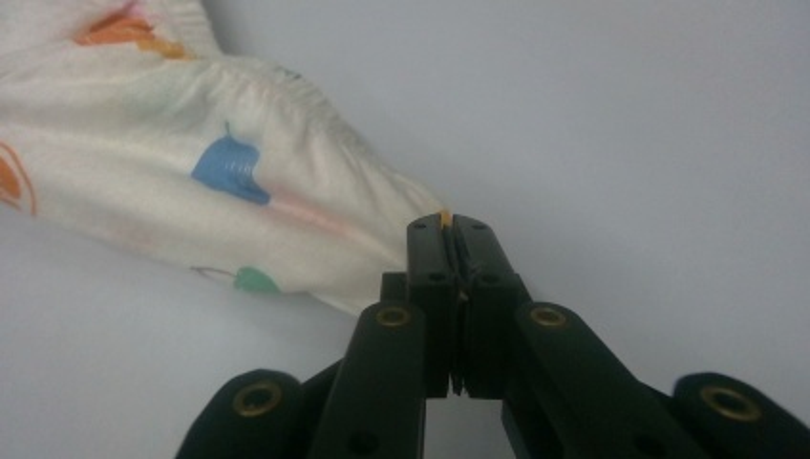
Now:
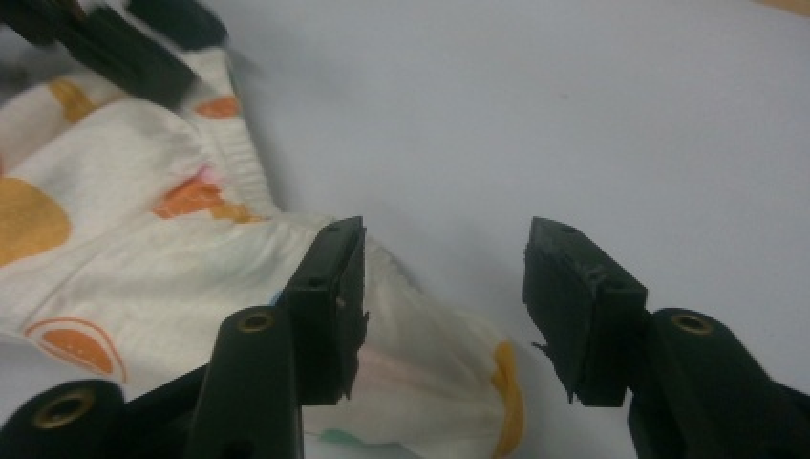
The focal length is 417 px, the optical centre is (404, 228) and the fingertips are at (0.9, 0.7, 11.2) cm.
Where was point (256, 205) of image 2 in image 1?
[196, 46]
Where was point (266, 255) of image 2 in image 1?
[192, 94]
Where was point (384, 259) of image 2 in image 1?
[327, 113]
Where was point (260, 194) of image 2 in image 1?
[202, 36]
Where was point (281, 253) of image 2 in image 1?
[211, 95]
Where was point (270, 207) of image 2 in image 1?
[212, 50]
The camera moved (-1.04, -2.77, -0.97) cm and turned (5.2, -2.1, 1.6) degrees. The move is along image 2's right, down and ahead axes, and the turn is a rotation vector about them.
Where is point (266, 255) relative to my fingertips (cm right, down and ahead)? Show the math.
Same point in image 1: (192, 94)
Lens distortion: small
Without the rotation = (192, 94) rotated by (-5.2, 2.1, -1.6) degrees = (213, 142)
Disparity in y = 142 − 255 = -113 px
Pixels from centre = 142 − 228 = -86 px
Depth = (focal length × move down − pixels from centre × move ahead) ÷ disparity = (417 × (-2.77) − (-86) × (-0.97)) ÷ (-113) = (-1155.09 − 83.42) ÷ (-113) = -1238.51 ÷ (-113) = 11.0 cm
Right of the camera = (x − centre x) × depth ÷ focal length = (266 − 404) × 11.0 ÷ 417 = -3.6 cm
Down from the camera = (y − centre y) × depth ÷ focal length = (255 − 228) × 11.0 ÷ 417 = 0.7 cm
From the fingertips = (right, down, depth) − fingertips = (-3.6, 0.7, 11.0) − (0.9, 0.7, 11.2) = (-4.5, 0.0, -0.2) cm
Between the fingers? maybe
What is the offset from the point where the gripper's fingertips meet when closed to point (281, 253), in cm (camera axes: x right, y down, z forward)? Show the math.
Same point in image 1: (211, 95)
Lens distortion: small
Without the rotation = (211, 95) rotated by (-5.2, 2.1, -1.6) degrees = (231, 142)
Disparity in y = 142 − 253 = -111 px
Pixels from centre = 142 − 228 = -86 px
Depth = (focal length × move down − pixels from centre × move ahead) ÷ disparity = (417 × (-2.77) − (-86) × (-0.97)) ÷ (-111) = (-1155.09 − 83.42) ÷ (-111) = -1238.51 ÷ (-111) = 11.2 cm
Right of the camera = (x − centre x) × depth ÷ focal length = (281 − 404) × 11.2 ÷ 417 = -3.3 cm
Down from the camera = (y − centre y) × depth ÷ focal length = (253 − 228) × 11.2 ÷ 417 = 0.7 cm
From the fingertips = (right, down, depth) − fingertips = (-3.3, 0.7, 11.2) − (0.9, 0.7, 11.2) = (-4.2, 0.0, 0.0) cm
Between the fingers? maybe
